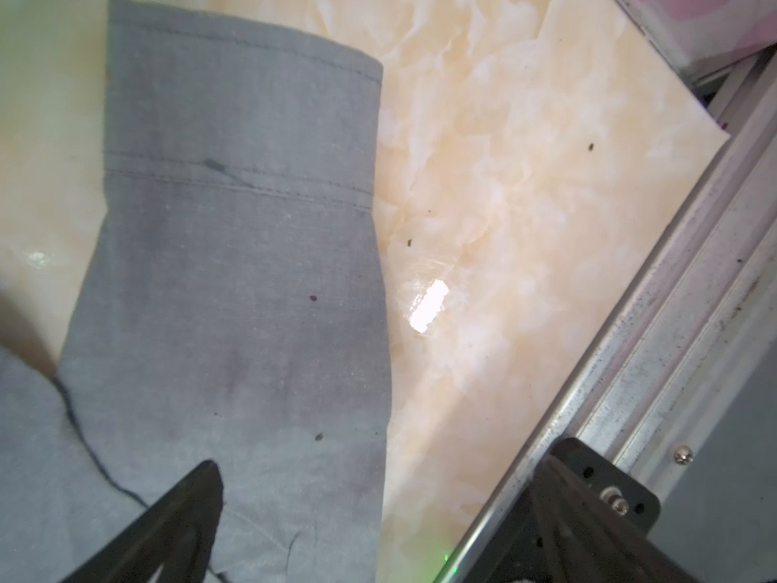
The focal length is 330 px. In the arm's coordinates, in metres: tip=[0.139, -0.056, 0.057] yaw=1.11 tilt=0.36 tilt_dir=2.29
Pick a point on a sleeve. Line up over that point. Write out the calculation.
Sleeve: at (236, 252)
Going straight down, the gripper lands at: (358, 406)
Offset right in the picture ≈ -0.047 m
Offset up in the picture ≈ 0.061 m
Picture right, in the arm's axes = (cos(yaw), sin(yaw)) = (cos(1.11), sin(1.11)) = (0.445, 0.896)
Picture up, in the arm's axes = (-sin(yaw), cos(yaw)) = (-0.896, 0.445)
Move = offset right · picture right + offset up · picture up = -0.047 · (0.445, 0.896) + 0.061 · (-0.896, 0.445) = (-0.076, -0.015) m
Goal = tip + move = (0.139, -0.056) + (-0.076, -0.015) = (0.063, -0.071) m
Distance to move = √((-0.076)² + (-0.015)²) = 0.077 m
Already lined up (within 0.02 m)? 0.077 ≥ 0.02, so no
